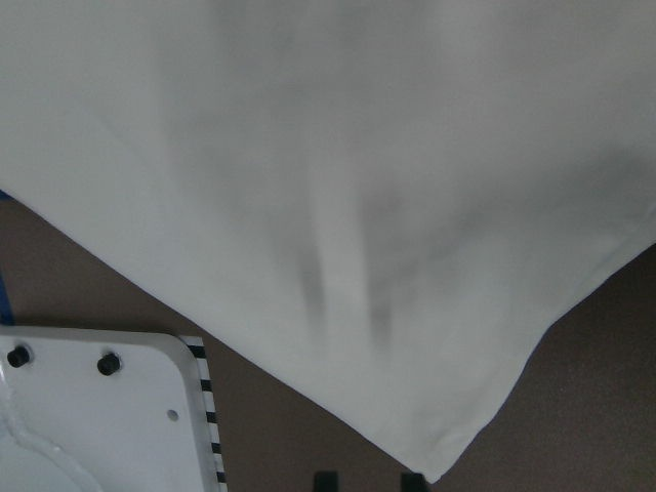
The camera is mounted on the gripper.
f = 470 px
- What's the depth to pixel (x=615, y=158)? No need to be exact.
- 7 inches.
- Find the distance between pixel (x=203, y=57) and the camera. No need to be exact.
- 8 inches.
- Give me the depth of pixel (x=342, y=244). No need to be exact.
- 8 inches.
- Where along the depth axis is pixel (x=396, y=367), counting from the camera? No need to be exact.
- 9 inches.
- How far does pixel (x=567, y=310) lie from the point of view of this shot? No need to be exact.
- 8 inches.
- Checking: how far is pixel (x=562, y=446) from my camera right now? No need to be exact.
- 9 inches.
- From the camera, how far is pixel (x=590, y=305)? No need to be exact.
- 8 inches.
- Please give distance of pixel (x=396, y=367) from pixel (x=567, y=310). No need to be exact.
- 3 inches.
